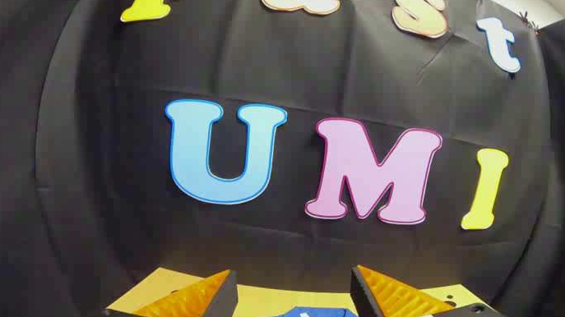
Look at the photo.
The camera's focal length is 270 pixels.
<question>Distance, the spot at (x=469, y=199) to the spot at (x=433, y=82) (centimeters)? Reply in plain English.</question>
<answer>approx 43.4 centimetres</answer>
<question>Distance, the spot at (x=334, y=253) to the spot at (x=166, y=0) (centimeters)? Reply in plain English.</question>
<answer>approx 106.4 centimetres</answer>
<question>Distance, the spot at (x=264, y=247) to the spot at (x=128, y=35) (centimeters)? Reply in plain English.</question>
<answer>approx 88.1 centimetres</answer>
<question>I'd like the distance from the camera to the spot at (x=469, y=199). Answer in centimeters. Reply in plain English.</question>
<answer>I'd say 68.1 centimetres.</answer>
